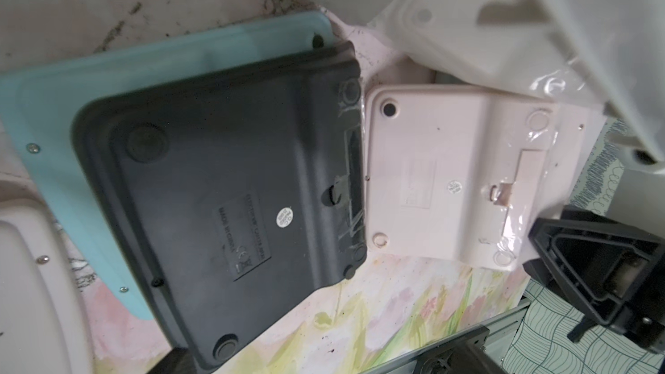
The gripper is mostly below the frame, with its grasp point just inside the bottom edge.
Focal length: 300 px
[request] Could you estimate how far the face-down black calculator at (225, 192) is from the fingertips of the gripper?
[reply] around 6.6 centimeters
